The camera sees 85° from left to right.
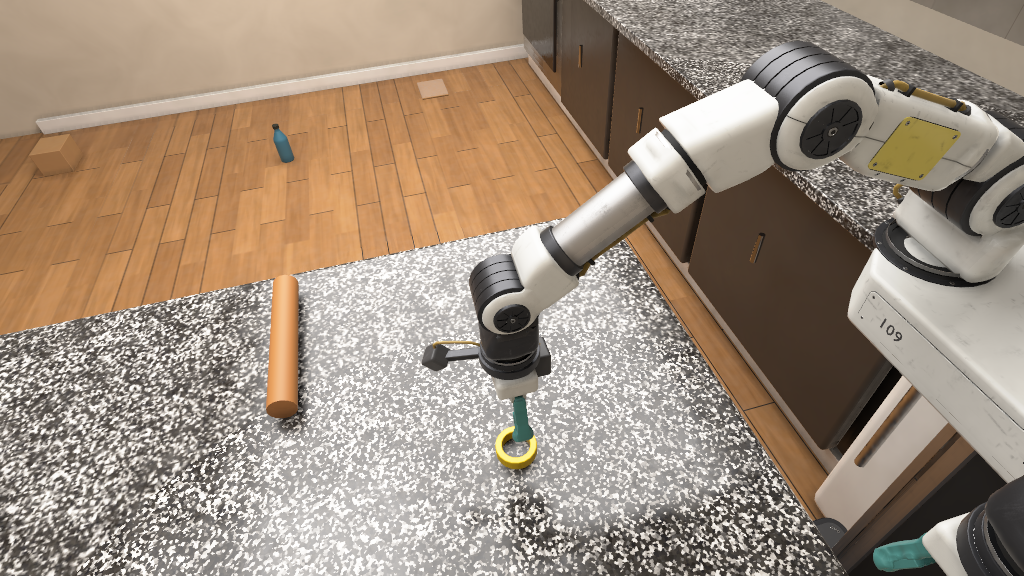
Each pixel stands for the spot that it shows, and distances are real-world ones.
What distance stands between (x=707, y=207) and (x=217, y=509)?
68.19 inches

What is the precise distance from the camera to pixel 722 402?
2.690 ft

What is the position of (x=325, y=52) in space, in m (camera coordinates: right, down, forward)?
(-1.254, -1.584, 3.740)

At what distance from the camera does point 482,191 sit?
9.525ft

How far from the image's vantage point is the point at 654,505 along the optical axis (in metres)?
0.716

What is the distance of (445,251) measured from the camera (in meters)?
1.094

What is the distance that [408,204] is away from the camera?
2.852m

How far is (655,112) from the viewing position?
7.161 feet

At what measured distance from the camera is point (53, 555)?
2.318 feet

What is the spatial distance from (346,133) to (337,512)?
306.0 cm

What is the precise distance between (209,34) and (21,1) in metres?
0.938

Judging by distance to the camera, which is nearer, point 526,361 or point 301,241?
point 526,361

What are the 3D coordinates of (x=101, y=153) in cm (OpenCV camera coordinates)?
(-249.5, -81.8, 338.0)

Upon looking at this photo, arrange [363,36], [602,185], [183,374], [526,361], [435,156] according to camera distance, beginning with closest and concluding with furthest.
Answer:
[526,361], [183,374], [602,185], [435,156], [363,36]

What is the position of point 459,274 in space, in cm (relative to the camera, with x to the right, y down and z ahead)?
(-9.9, -2.5, 104.5)

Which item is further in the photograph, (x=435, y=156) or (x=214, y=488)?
(x=435, y=156)

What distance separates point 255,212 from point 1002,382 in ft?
9.783

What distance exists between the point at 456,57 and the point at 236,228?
203.7 centimetres

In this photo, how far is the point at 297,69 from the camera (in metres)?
3.766

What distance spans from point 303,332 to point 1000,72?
2.283 metres

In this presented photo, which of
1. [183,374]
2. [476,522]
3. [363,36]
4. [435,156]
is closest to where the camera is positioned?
[476,522]

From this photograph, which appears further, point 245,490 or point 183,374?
point 183,374

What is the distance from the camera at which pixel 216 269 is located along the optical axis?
2.560m
